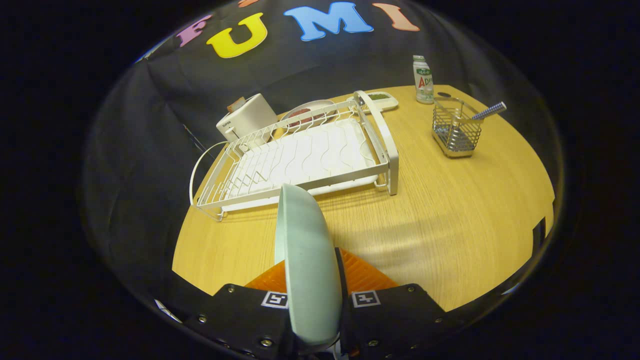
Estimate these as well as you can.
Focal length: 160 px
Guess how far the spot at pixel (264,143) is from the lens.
45.8 cm
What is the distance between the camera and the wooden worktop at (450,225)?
16.5 cm
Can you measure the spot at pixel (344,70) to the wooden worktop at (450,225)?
78.1 cm
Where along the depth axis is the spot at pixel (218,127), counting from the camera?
38.5 cm
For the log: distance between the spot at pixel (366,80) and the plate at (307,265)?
84.4 cm
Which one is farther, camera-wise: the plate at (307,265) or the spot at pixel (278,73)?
The spot at pixel (278,73)
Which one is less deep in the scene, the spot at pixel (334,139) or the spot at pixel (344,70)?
The spot at pixel (334,139)
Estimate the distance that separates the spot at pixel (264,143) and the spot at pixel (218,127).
16.2 cm
